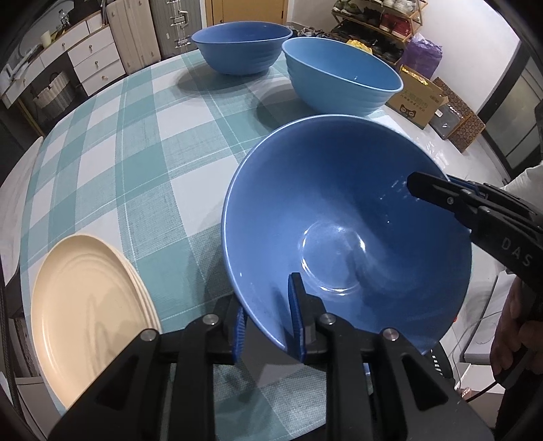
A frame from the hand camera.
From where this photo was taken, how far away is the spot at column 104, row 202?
19.1 centimetres
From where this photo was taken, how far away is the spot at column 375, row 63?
21.9 centimetres
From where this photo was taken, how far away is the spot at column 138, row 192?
19.8 centimetres
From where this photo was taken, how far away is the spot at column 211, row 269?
17.3 centimetres
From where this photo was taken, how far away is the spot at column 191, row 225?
18.7 centimetres
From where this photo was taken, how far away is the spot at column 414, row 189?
12.1 centimetres
